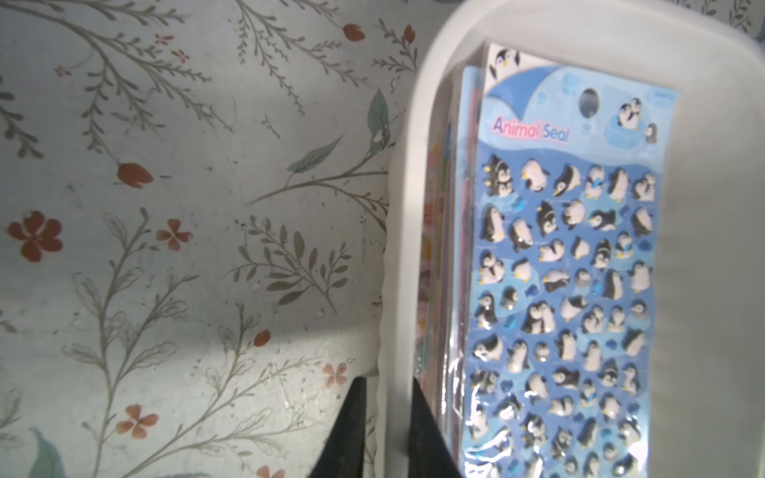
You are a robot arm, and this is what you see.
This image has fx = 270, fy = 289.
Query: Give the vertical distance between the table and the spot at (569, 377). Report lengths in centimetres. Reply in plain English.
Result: Its height is 4.1 cm.
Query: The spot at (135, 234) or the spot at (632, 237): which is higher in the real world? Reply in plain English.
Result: The spot at (632, 237) is higher.
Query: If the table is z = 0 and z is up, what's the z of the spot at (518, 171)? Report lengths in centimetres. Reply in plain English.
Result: Its height is 4.2 cm.
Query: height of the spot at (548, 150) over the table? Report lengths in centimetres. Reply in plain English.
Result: It's 4.2 cm up.
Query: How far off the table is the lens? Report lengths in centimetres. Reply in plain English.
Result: It's 12.9 cm up.
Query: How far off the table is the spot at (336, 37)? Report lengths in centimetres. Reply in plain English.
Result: It's 0.0 cm up.
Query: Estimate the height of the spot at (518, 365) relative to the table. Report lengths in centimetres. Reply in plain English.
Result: Its height is 4.2 cm.
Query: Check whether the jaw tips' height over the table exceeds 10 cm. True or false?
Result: false
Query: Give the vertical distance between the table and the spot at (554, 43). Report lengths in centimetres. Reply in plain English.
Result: Its height is 4.2 cm.
